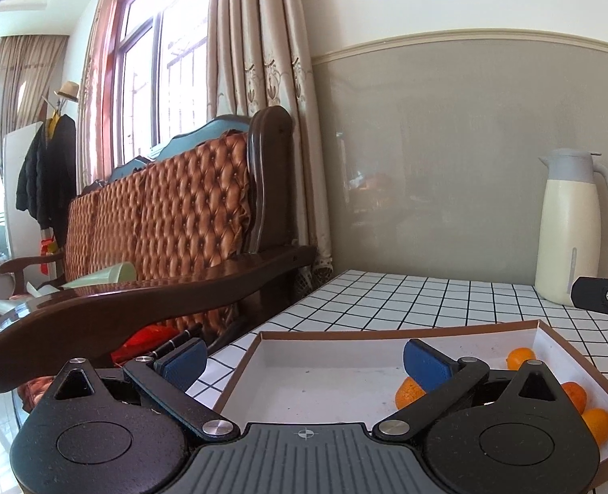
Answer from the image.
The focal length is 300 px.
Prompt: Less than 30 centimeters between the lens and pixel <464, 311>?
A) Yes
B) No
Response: B

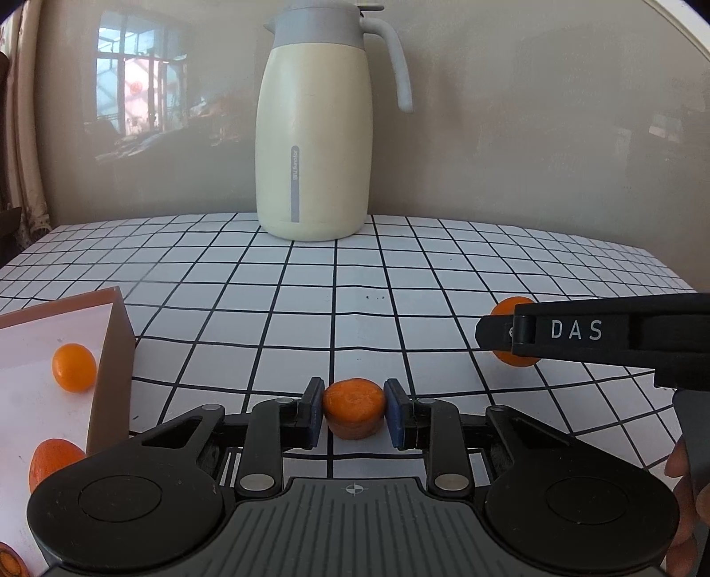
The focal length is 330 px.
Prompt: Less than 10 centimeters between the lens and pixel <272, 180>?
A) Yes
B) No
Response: B

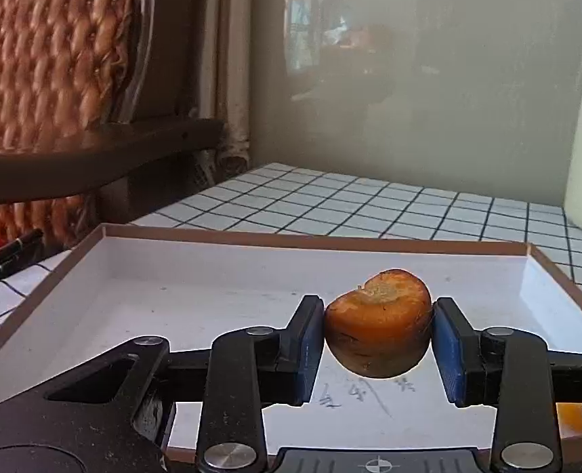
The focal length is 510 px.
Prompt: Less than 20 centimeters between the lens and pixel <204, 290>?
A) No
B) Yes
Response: A

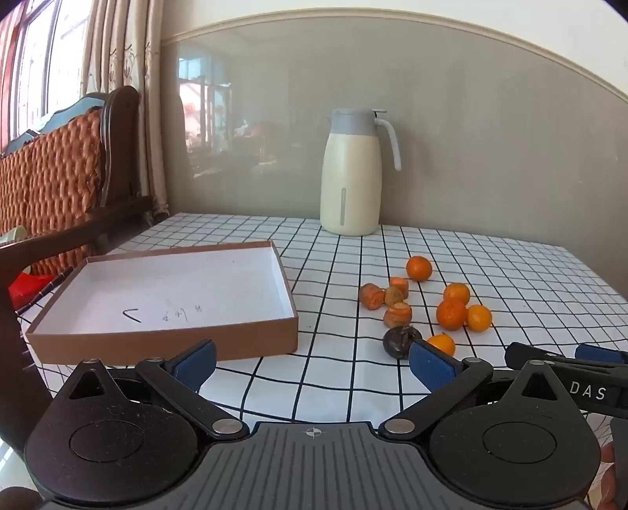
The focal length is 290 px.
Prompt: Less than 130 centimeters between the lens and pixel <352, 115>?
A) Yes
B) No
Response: A

